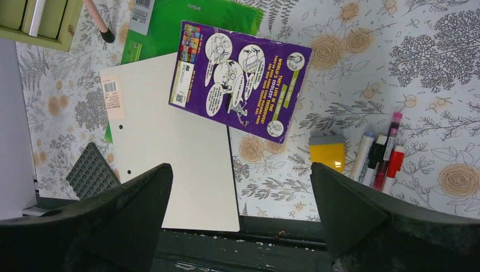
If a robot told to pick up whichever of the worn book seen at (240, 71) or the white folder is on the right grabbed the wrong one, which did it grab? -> The white folder
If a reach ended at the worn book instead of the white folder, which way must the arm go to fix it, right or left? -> Left
